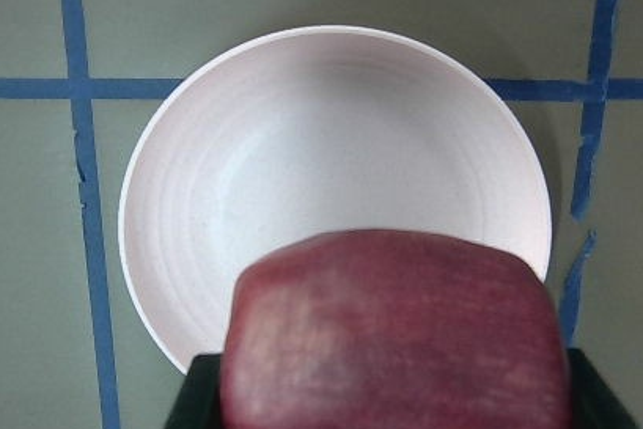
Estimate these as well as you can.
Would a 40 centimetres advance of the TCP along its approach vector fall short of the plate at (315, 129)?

Nope

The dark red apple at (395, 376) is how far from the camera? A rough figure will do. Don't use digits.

Twelve centimetres

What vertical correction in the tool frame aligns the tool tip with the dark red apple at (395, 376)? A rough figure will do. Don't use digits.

Up by two centimetres

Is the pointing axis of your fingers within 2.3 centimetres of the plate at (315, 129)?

Nope

